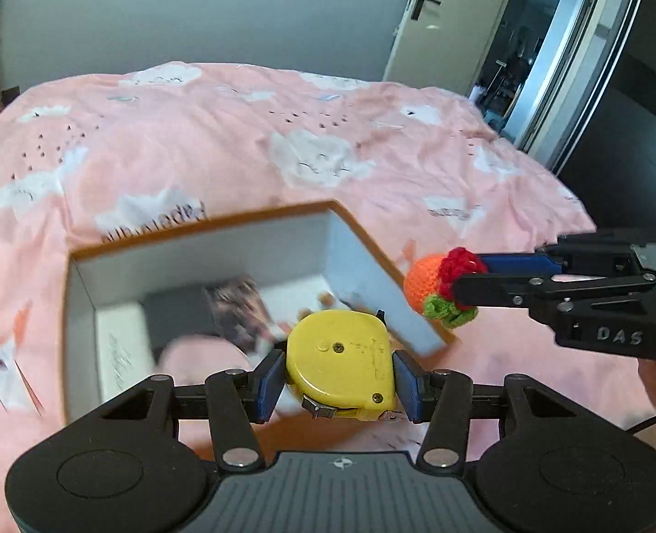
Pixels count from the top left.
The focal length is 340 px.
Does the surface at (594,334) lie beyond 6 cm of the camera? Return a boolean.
true
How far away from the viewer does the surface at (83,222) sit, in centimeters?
36.8 cm
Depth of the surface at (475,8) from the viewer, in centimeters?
165.2 cm
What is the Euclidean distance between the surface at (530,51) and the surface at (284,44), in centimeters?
339.7 cm
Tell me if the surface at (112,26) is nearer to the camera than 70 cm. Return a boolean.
false
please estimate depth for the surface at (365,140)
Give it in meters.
0.717 m
